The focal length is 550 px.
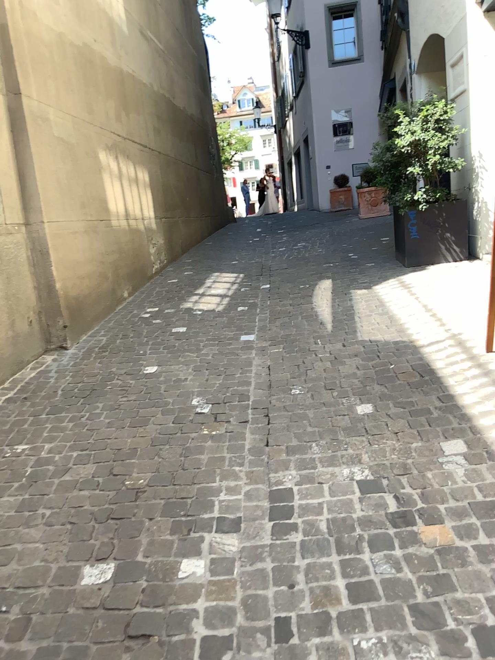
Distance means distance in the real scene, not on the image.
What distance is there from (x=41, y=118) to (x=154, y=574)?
3.55 m

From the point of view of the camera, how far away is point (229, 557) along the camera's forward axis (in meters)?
1.94

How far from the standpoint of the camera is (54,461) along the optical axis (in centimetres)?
264

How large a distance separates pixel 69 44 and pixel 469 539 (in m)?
4.94

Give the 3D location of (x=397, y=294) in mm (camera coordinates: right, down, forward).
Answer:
(1237, -284, 4582)

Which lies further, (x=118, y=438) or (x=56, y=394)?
(x=56, y=394)

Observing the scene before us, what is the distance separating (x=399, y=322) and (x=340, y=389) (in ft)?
3.55

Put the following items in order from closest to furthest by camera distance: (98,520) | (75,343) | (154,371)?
(98,520), (154,371), (75,343)

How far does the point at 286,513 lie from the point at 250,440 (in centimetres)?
60

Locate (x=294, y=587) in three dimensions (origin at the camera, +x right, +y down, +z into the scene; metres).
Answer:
(0.15, 0.84, 1.77)

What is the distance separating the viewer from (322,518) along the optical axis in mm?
2066

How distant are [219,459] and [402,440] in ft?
2.75

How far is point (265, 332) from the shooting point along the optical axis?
165 inches

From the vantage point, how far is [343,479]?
7.46 feet

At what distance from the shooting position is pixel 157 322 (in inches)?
186

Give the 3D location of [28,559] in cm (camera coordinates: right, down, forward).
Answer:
(-80, 84, 201)

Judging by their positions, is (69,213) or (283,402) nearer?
(283,402)

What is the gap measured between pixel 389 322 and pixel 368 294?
2.62ft

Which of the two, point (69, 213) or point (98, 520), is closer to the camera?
point (98, 520)

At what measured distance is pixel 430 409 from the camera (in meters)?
2.70

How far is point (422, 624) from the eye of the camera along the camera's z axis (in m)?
1.58

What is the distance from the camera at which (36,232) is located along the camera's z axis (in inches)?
155

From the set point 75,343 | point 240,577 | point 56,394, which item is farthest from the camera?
point 75,343
